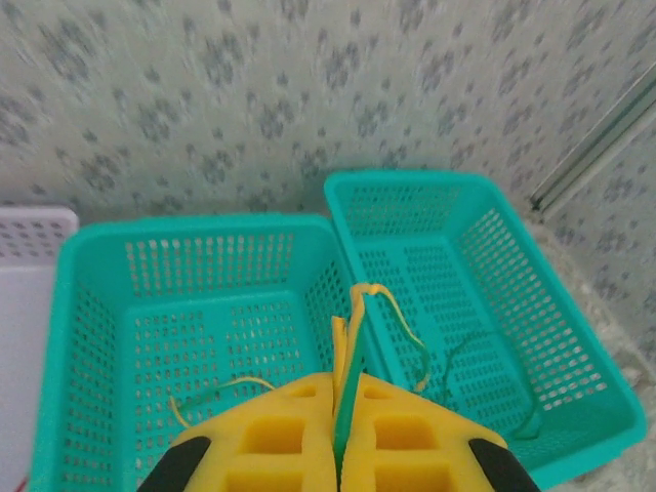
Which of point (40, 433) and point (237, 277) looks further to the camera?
point (237, 277)

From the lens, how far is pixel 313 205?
56.3cm

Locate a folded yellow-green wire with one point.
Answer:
(356, 308)

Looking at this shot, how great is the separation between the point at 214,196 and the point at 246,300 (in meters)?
0.132

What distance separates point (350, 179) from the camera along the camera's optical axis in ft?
1.547

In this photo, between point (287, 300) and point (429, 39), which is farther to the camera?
point (287, 300)

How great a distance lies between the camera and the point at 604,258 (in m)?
0.684

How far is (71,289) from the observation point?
1.065ft

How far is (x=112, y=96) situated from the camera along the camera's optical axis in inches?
13.60

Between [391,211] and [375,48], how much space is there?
209mm

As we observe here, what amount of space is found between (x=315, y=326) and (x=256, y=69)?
10.69 inches

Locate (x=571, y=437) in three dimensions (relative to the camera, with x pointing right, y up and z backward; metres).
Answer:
(0.241, -0.192, -0.401)

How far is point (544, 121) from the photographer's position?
0.579 m

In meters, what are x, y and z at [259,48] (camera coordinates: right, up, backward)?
(-0.065, 0.175, -0.354)

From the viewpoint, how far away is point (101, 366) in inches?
13.83

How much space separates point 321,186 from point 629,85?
47.2 cm

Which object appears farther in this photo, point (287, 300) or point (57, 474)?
point (287, 300)

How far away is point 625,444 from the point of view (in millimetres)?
370
